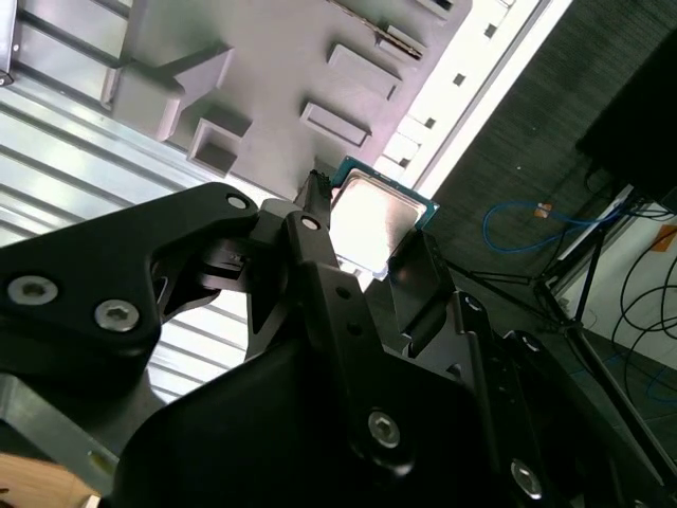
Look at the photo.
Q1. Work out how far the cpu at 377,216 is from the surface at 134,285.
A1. 0.101 m

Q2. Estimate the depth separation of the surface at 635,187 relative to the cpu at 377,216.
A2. 0.861 m

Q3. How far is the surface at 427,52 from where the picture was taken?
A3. 0.317 m

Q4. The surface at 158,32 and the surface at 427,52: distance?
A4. 0.204 m

